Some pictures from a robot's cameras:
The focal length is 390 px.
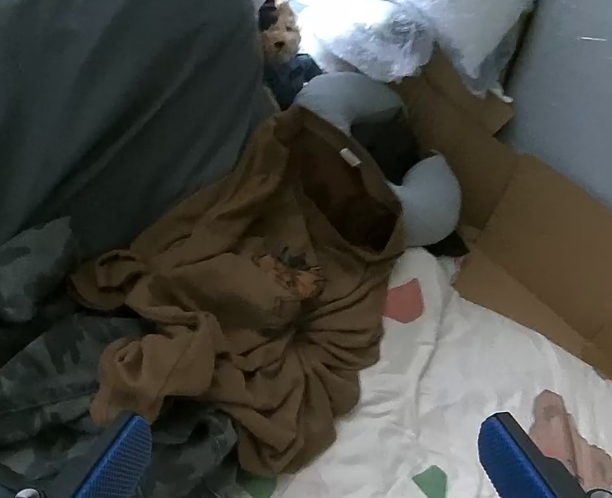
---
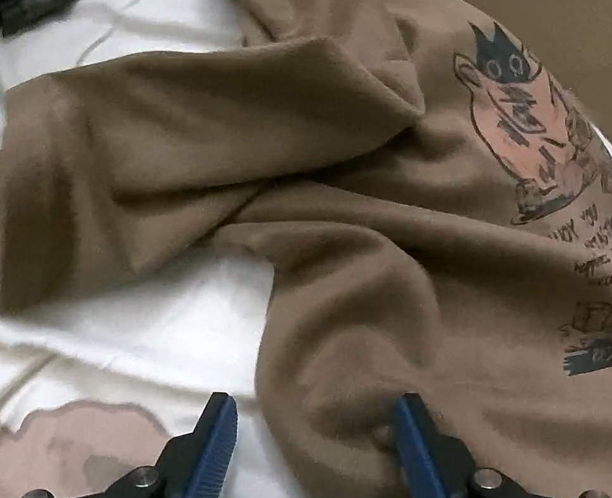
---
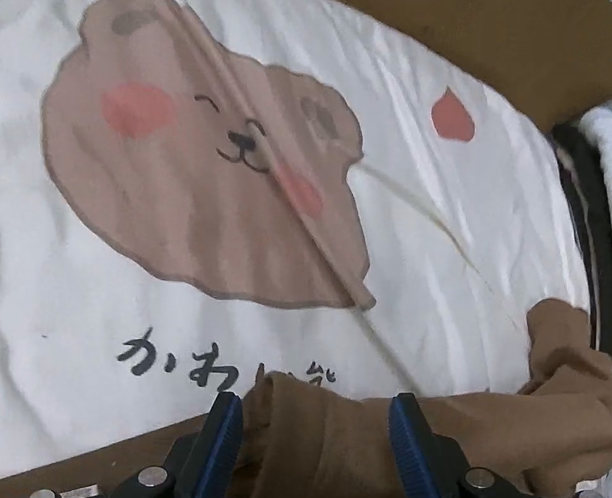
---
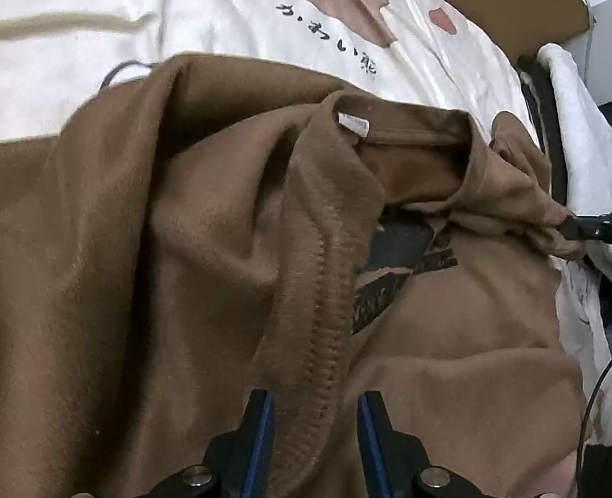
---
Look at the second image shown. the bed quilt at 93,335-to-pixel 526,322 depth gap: 2.6 cm
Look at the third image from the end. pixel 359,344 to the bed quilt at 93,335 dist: 9.6 cm
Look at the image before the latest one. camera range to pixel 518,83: 37.6 cm
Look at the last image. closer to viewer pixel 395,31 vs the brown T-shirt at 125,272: The brown T-shirt at 125,272
